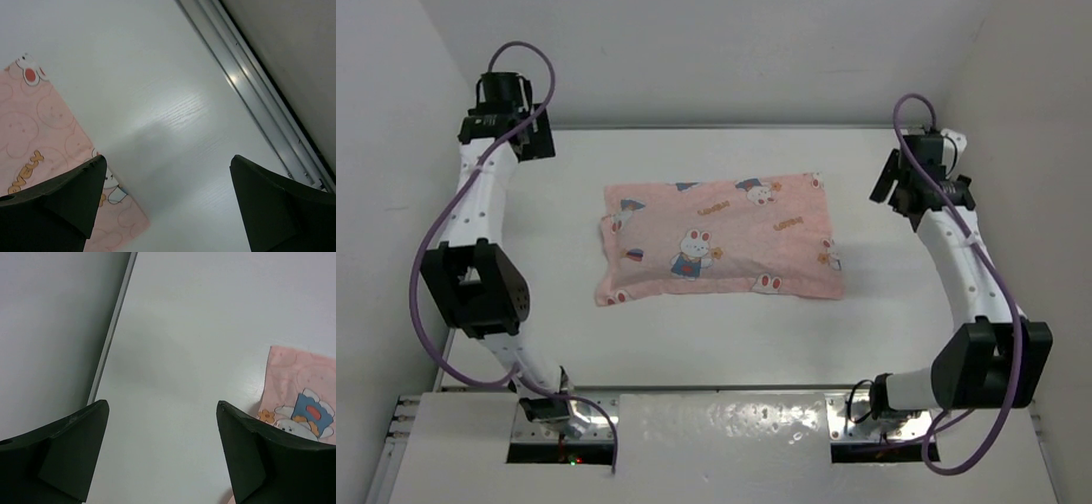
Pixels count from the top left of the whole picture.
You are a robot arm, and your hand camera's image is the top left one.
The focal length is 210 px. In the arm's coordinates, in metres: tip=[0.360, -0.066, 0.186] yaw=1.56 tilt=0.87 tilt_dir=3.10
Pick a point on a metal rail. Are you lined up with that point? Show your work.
Metal rail: pixel (252, 68)
Where the gripper would land if it went straight down: (164, 144)
Gap right in the picture: about 0.157 m
Gap up in the picture: about 0.132 m
Picture right, in the arm's axes = (cos(yaw), sin(yaw)) = (cos(1.56), sin(1.56)) = (0.011, 1.000)
Picture up, in the arm's axes = (-sin(yaw), cos(yaw)) = (-1.000, 0.011)
Move = gap right * picture right + gap up * picture up = 0.157 * (0.011, 1.000) + 0.132 * (-1.000, 0.011) = (-0.130, 0.158) m
Goal = tip + move = (0.360, -0.066) + (-0.130, 0.158) = (0.230, 0.092) m
Distance to move = sqrt((-0.130)^2 + 0.158^2) = 0.205 m
Lined up (within 0.02 m)? 0.205 >= 0.02, so no
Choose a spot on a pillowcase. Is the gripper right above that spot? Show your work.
Pillowcase: pixel (36, 136)
Where the gripper would land if it went straight down: (164, 144)
Gap right in the picture: about -0.213 m
Gap up in the picture: about 0.015 m
Picture right, in the arm's axes = (cos(yaw), sin(yaw)) = (cos(1.56), sin(1.56)) = (0.011, 1.000)
Picture up, in the arm's axes = (-sin(yaw), cos(yaw)) = (-1.000, 0.011)
Move = gap right * picture right + gap up * picture up = -0.213 * (0.011, 1.000) + 0.015 * (-1.000, 0.011) = (-0.017, -0.213) m
Goal = tip + move = (0.360, -0.066) + (-0.017, -0.213) = (0.343, -0.279) m
Distance to move = sqrt((-0.017)^2 + (-0.213)^2) = 0.214 m
Lined up (within 0.02 m)? 0.214 >= 0.02, so no
